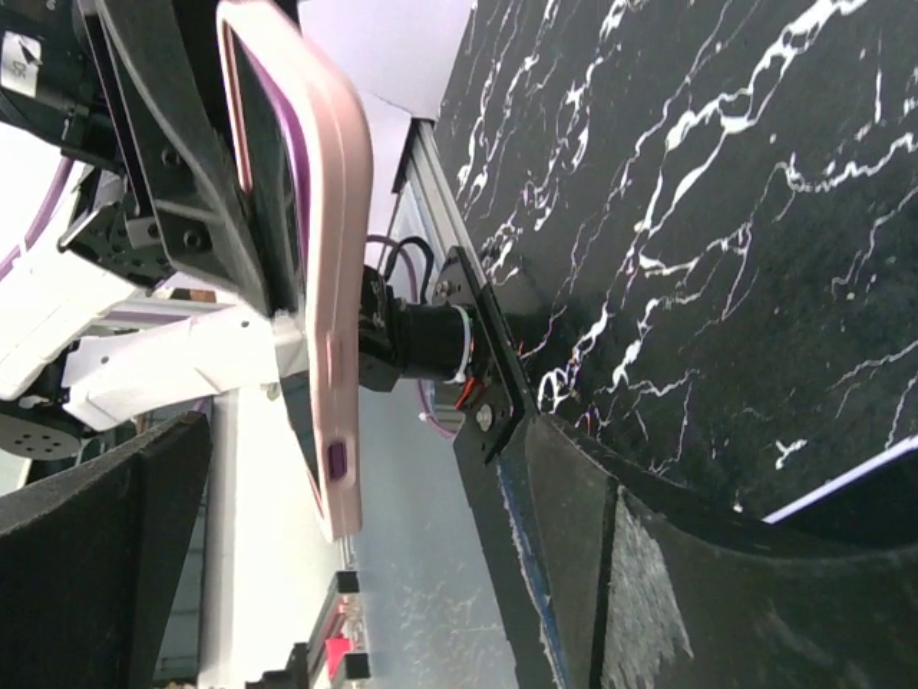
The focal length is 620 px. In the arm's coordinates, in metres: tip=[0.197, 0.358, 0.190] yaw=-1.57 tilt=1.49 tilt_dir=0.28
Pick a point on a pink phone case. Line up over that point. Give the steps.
Pink phone case: at (314, 99)
Going straight down, the gripper lands at: (365, 424)
Error right in the picture: about 0.057 m (as if seen from straight overhead; perspective puts the point's pixel left of the landing spot)
Error up in the picture: about 0.041 m
Picture right, in the arm's axes = (cos(yaw), sin(yaw)) = (cos(-1.57), sin(-1.57)) = (0.001, -1.000)
Picture up, in the arm's axes = (-sin(yaw), cos(yaw)) = (1.000, 0.001)
Move = error right * picture right + error up * picture up = 0.057 * (0.001, -1.000) + 0.041 * (1.000, 0.001) = (0.041, -0.057) m
Goal = tip + move = (0.197, 0.358) + (0.041, -0.057) = (0.238, 0.301) m
Distance to move = sqrt(0.041^2 + (-0.057)^2) = 0.070 m
Lined up already (within 0.02 m)? 0.070 >= 0.02, so no
